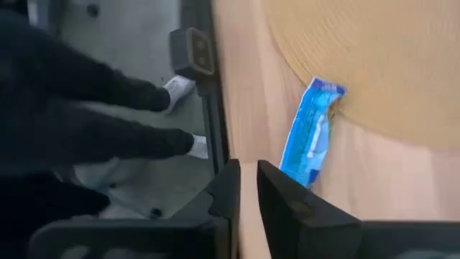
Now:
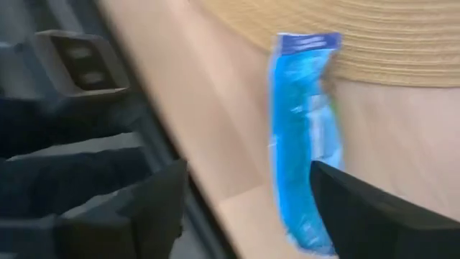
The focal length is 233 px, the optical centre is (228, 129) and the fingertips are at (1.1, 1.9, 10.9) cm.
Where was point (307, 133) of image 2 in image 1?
[311, 134]
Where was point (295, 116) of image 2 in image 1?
[308, 121]
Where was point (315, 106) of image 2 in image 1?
[321, 121]
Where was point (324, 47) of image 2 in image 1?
[335, 92]
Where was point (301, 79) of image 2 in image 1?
[318, 103]
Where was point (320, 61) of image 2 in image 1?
[331, 98]
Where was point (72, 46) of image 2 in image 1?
[198, 40]
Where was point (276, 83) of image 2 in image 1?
[304, 101]
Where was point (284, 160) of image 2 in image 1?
[294, 143]
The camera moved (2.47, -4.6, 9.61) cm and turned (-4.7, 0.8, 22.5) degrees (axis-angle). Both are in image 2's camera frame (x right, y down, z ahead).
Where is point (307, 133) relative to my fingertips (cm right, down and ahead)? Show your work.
Match in image 1: (311, 134)
Lens distortion: small
Corrected for the turn = (311, 134) rotated by (4.7, -0.8, -22.5) degrees = (300, 84)
Parallax in y = 84 − 133 = -49 px
Pixels from centre = 84 − 129 = -45 px
Depth = (focal length × move down − pixels from centre × move ahead) / parallax = (233 × (-4.6) − (-45) × 9.61) / (-49) = (-1071.8 − (-432.45)) / (-49) = -639.35 / (-49) = 13.0 cm
Right of the camera = (x − centre x) × depth / focal length = (307 − 228) × 13.0 / 233 = 4.4 cm
Down from the camera = (y − centre y) × depth / focal length = (133 − 129) × 13.0 / 233 = 0.2 cm
Offset = (right, down, depth) − fingertips = (4.4, 0.2, 13.0) − (1.1, 1.9, 10.9) = (3.3, -1.7, 2.1) cm
Between the fingers? no
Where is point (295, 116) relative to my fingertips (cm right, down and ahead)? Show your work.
Match in image 1: (308, 121)
Lens distortion: small
Corrected for the turn = (308, 121) rotated by (4.7, -0.8, -22.5) degrees = (292, 73)
Parallax in y = 73 − 116 = -43 px
Pixels from centre = 73 − 129 = -56 px
Depth = (focal length × move down − pixels from centre × move ahead) / parallax = (233 × (-4.6) − (-56) × 9.61) / (-43) = (-1071.8 − (-538.16)) / (-43) = -533.64 / (-43) = 12.4 cm
Right of the camera = (x − centre x) × depth / focal length = (295 − 228) × 12.4 / 233 = 3.6 cm
Down from the camera = (y − centre y) × depth / focal length = (116 − 129) × 12.4 / 233 = -0.7 cm
Offset = (right, down, depth) − fingertips = (3.6, -0.7, 12.4) − (1.1, 1.9, 10.9) = (2.5, -2.6, 1.5) cm
Between the fingers? no
